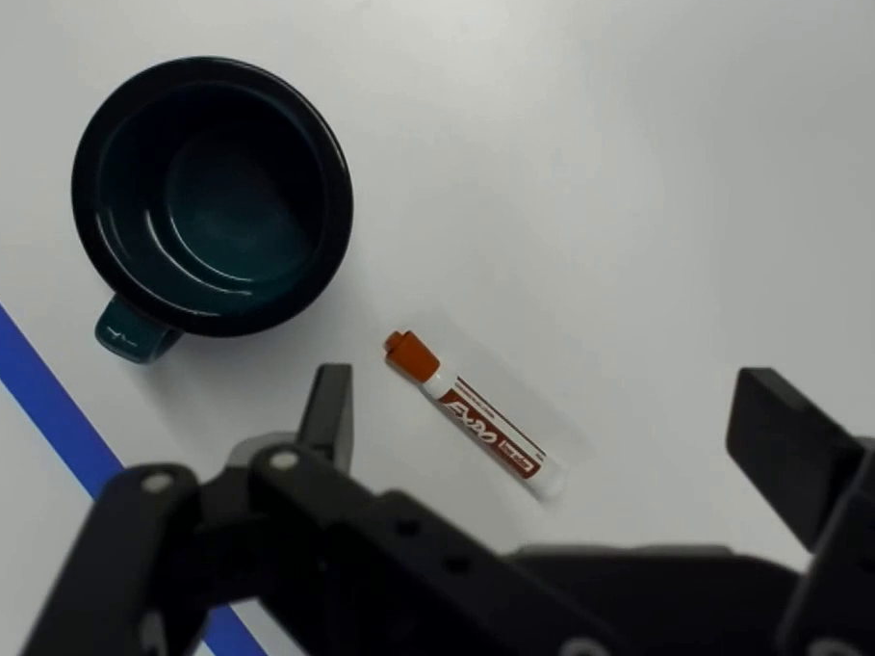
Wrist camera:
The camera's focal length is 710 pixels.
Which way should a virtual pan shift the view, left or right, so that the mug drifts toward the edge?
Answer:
right
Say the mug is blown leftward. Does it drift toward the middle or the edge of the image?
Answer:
the edge
